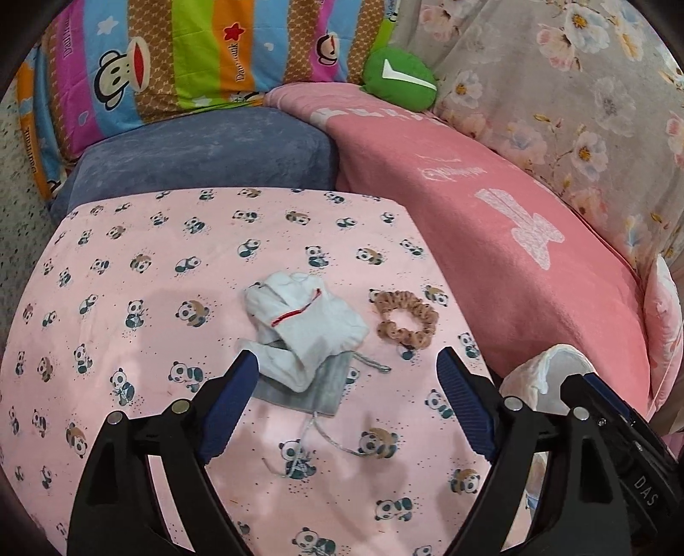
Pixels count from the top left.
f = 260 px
pixel (x=411, y=440) range from camera: 202 mm
pixel (x=493, y=191) vs pixel (x=185, y=374) nearer camera: pixel (x=185, y=374)
camera range to pixel (x=367, y=351): 255 mm
pixel (x=225, y=265) distance to camera: 281 mm
pixel (x=477, y=173) depth (from camera): 585 mm
pixel (x=547, y=125) z distance from camera: 626 mm
